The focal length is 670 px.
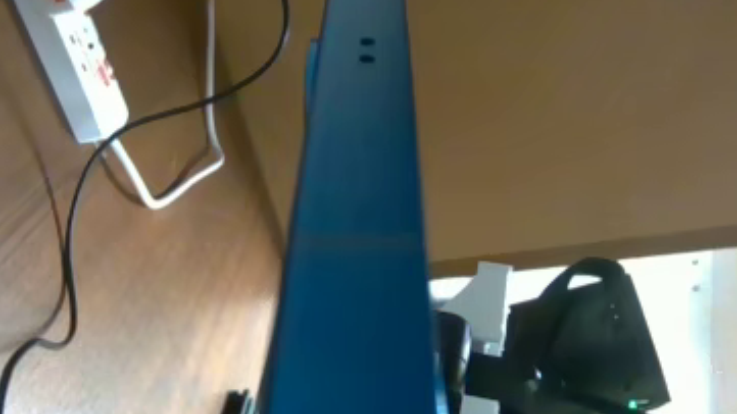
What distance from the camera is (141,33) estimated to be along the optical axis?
0.695m

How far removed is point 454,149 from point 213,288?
1.297 ft

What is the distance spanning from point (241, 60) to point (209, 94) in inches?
4.48

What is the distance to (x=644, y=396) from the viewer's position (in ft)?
0.838

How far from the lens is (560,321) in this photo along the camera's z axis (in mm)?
265

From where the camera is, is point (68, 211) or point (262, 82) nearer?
point (68, 211)

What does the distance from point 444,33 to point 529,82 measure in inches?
5.23

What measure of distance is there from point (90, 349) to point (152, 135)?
24.4cm

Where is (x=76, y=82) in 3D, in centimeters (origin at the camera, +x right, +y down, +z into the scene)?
(-22.6, -9.6, 51.6)

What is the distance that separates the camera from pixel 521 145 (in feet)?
3.068

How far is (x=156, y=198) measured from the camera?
2.168ft

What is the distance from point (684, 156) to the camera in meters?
0.917

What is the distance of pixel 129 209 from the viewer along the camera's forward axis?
0.608 m

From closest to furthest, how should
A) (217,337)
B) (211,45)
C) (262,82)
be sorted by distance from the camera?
(217,337) < (211,45) < (262,82)

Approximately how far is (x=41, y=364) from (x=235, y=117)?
1.800 feet

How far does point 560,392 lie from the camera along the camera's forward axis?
26.3cm

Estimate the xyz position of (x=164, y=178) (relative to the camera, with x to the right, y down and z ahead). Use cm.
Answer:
(-20.9, -2.9, 68.4)

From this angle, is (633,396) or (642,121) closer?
(633,396)

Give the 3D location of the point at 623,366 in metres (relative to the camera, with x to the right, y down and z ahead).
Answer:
(0.100, 0.063, 0.257)

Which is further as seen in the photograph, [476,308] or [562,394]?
[562,394]

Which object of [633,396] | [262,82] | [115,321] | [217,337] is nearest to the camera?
[633,396]

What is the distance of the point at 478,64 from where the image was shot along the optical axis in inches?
34.93

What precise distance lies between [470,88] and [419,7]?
129 millimetres
